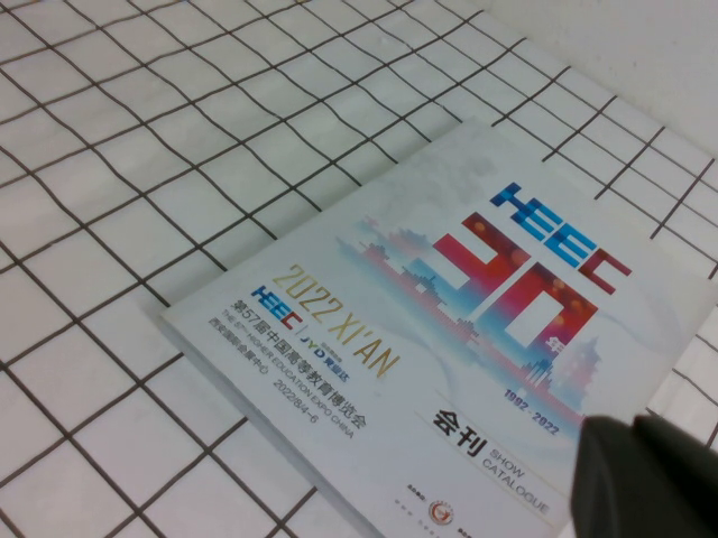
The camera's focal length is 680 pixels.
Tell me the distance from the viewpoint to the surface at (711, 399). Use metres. Approximately 0.419 metres
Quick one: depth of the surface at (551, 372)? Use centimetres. Approximately 39.6 centimetres
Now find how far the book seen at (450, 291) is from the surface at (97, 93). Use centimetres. Approximately 26.7 centimetres
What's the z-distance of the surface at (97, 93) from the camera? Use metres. Approximately 0.454 metres
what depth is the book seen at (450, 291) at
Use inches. Approximately 16.3 inches
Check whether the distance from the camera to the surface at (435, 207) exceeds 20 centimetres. Yes
